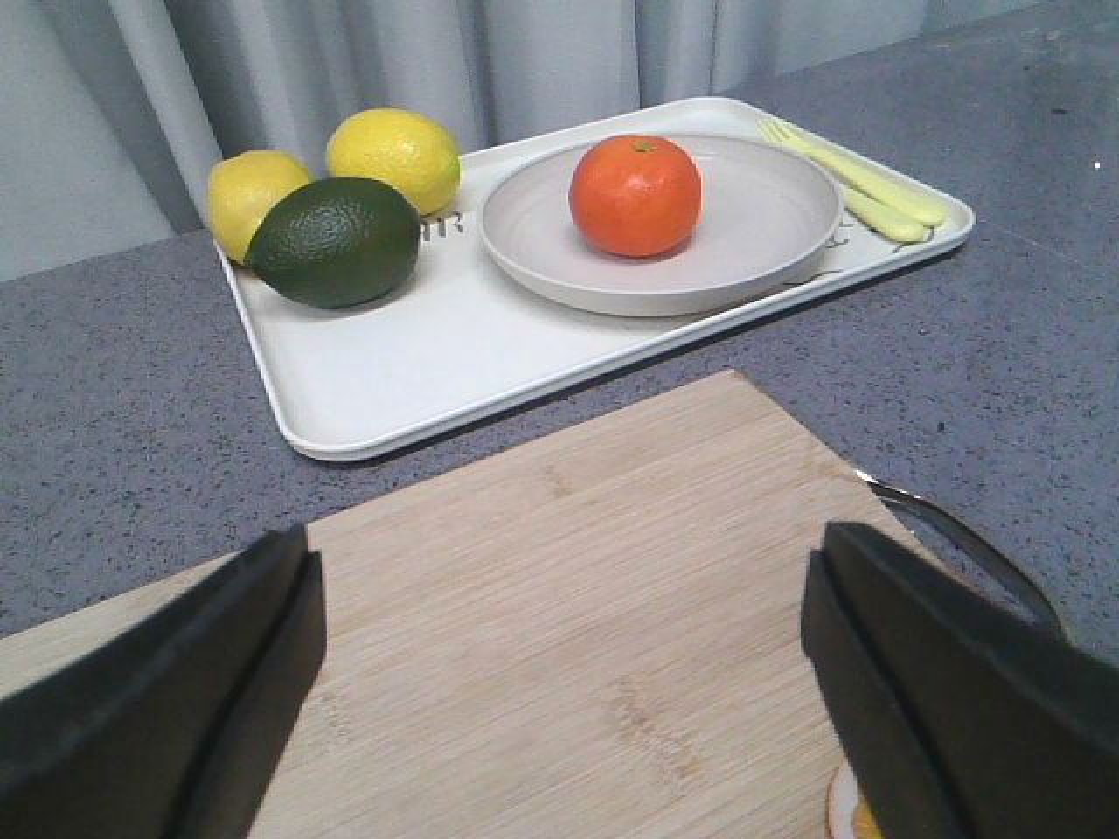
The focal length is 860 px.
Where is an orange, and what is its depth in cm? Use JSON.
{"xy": [635, 196], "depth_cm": 43.7}
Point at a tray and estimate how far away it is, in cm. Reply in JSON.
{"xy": [362, 383], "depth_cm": 40.3}
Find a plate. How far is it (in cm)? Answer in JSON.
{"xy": [771, 214], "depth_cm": 50.8}
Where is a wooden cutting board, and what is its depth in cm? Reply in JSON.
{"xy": [565, 656], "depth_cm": 26.0}
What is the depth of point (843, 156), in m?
0.541
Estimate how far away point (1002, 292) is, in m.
0.427
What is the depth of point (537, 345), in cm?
41.7
